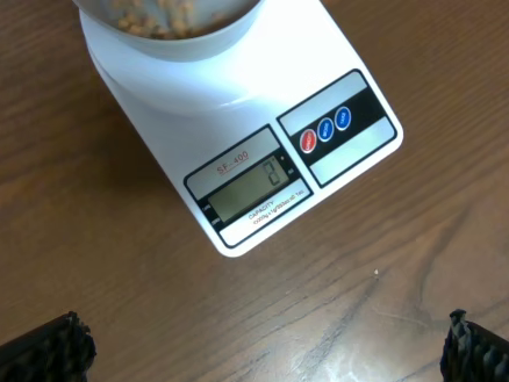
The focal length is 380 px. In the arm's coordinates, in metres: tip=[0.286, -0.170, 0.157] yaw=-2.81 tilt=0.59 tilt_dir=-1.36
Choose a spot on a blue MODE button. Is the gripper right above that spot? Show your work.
Blue MODE button: at (343, 116)
Spot straight below the gripper: (249, 289)
Error right in the picture ≈ 0.061 m
Error up in the picture ≈ 0.116 m
Picture right, in the arm's axes = (cos(yaw), sin(yaw)) = (cos(-2.81), sin(-2.81)) = (-0.946, -0.326)
Picture up, in the arm's axes = (-sin(yaw), cos(yaw)) = (0.326, -0.946)
Move = error right × picture right + error up × picture up = 0.061 × (-0.946, -0.326) + 0.116 × (0.326, -0.946) = (-0.020, -0.130) m
Target = tip + move = (0.286, -0.170) + (-0.020, -0.130) = (0.266, -0.300) m
Distance to move = √((-0.020)² + (-0.130)²) = 0.132 m
Lined up (within 0.02 m)? 0.132 ≥ 0.02, so no
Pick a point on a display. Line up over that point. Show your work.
Display: at (265, 175)
Spot straight below the gripper: (249, 289)
Error right in the picture ≈ 0.009 m
Error up in the picture ≈ 0.074 m
Picture right, in the arm's axes = (cos(yaw), sin(yaw)) = (cos(-2.81), sin(-2.81)) = (-0.946, -0.326)
Picture up, in the arm's axes = (-sin(yaw), cos(yaw)) = (0.326, -0.946)
Move = error right × picture right + error up × picture up = 0.009 × (-0.946, -0.326) + 0.074 × (0.326, -0.946) = (0.016, -0.073) m
Target = tip + move = (0.286, -0.170) + (0.016, -0.073) = (0.302, -0.243) m
Distance to move = √(0.016² + (-0.073)²) = 0.075 m
Lined up before moving (within 0.02 m)? 0.075 ≥ 0.02, so no
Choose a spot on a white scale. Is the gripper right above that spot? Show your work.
White scale: at (265, 122)
Spot straight below the gripper: (249, 289)
Error right in the picture ≈ 0.008 m
Error up in the picture ≈ 0.109 m
Picture right, in the arm's axes = (cos(yaw), sin(yaw)) = (cos(-2.81), sin(-2.81)) = (-0.946, -0.326)
Picture up, in the arm's axes = (-sin(yaw), cos(yaw)) = (0.326, -0.946)
Move = error right × picture right + error up × picture up = 0.008 × (-0.946, -0.326) + 0.109 × (0.326, -0.946) = (0.028, -0.106) m
Target = tip + move = (0.286, -0.170) + (0.028, -0.106) = (0.314, -0.276) m
Distance to move = √(0.028² + (-0.106)²) = 0.110 m
Lined up (within 0.02 m)? 0.110 ≥ 0.02, so no
